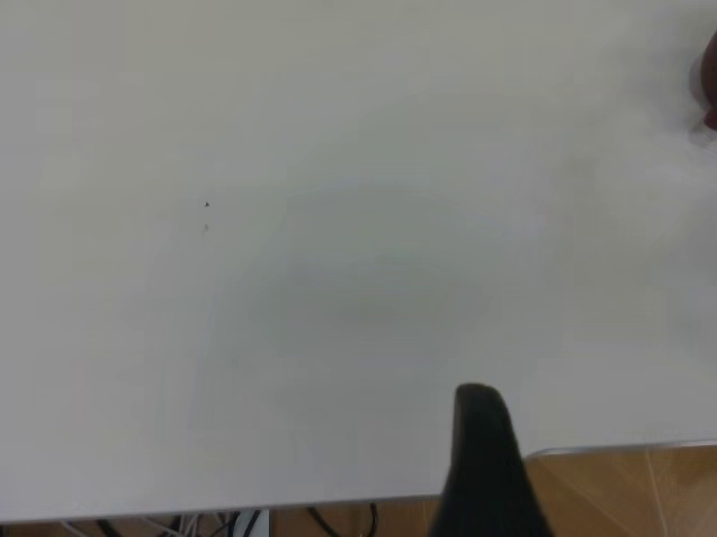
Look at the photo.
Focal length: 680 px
I want to know how far the spot at (645, 114) is from the camera. Give it in millimeters.
Answer: approximately 581 mm
I want to know how far the spot at (417, 319) is from the camera. Give it in millimeters.
Answer: approximately 512 mm
I want to know how far the spot at (366, 363) is from the camera. Give it in millimeters.
Answer: approximately 499 mm
I want to know how far the spot at (340, 135) is from the camera. Give it in millimeters.
Answer: approximately 584 mm
I want to know how far the spot at (677, 254) is from the camera. Give it in millimeters.
Answer: approximately 527 mm
I want to know how far the spot at (586, 188) is from the camera. Give it in millimeters.
Answer: approximately 554 mm
How far off is the spot at (586, 188) from the spot at (417, 319) (millimeters)?
Answer: approximately 178 mm
Range to the spot at (327, 434) (millimeters)?
Answer: approximately 479 mm
